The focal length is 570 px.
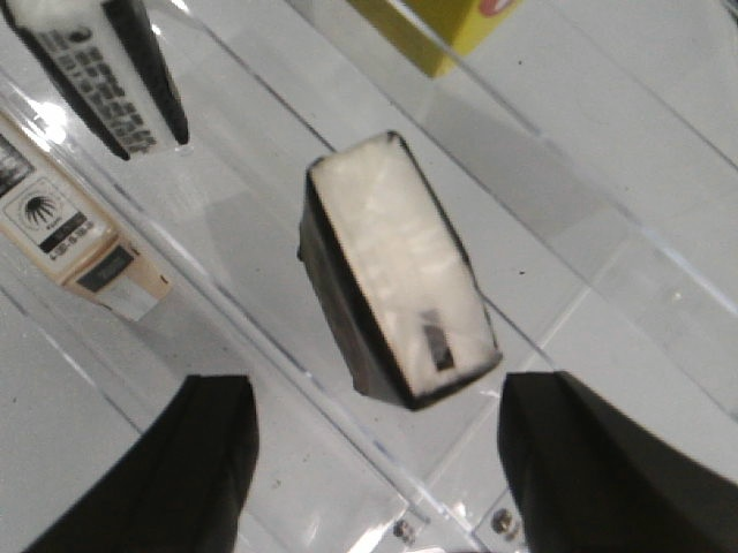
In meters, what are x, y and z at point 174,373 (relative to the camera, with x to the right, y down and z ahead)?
(-0.083, 0.048, 0.248)

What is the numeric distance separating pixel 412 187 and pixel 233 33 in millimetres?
208

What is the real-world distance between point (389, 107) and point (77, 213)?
16.7 centimetres

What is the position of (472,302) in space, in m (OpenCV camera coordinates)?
(0.022, 0.008, 0.119)

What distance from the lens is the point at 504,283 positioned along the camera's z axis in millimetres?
282

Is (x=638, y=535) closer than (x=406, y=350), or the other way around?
(x=638, y=535)

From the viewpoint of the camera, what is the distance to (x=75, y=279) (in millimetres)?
170

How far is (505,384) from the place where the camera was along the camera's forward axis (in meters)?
0.11

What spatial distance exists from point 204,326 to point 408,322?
0.527 ft

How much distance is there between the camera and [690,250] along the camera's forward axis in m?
0.30

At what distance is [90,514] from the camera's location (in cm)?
7.4

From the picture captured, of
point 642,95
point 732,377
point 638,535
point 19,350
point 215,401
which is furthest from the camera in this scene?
point 642,95

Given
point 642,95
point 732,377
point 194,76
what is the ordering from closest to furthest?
point 732,377, point 194,76, point 642,95

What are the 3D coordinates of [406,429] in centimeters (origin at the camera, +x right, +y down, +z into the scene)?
(1.9, 7.5, 25.8)

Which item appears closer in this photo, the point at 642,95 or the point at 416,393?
the point at 416,393

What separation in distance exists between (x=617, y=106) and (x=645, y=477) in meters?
0.29

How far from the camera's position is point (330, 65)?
0.29 metres

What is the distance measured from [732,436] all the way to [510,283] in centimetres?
13.3

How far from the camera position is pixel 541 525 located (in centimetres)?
8.7

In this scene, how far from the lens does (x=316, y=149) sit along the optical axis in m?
0.28

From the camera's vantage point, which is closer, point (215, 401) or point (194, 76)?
point (215, 401)

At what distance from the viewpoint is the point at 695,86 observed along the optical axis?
1.076 ft

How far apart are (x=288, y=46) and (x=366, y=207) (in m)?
0.20
